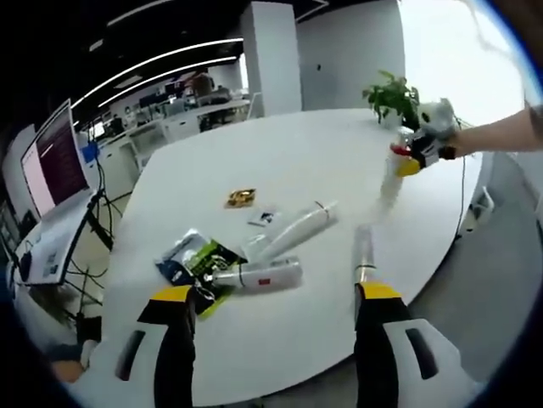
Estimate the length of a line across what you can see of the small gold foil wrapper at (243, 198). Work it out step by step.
Actual size ≈ 6.2 cm
Edge pixels: (228, 198), (254, 198)
Size in pixels = 254 - 228 = 26 px
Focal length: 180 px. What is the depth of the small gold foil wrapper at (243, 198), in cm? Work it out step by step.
Distance from the camera = focal length × actual size / size in pixels = 180 × 6.2 / 26 = 42.9 cm
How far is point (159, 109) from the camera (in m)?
3.588
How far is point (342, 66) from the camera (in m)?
2.226
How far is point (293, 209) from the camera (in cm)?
36.5
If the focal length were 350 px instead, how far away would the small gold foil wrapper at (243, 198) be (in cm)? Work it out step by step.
Distance from the camera = focal length × actual size / size in pixels = 350 × 6.2 / 26 = 83.5 cm
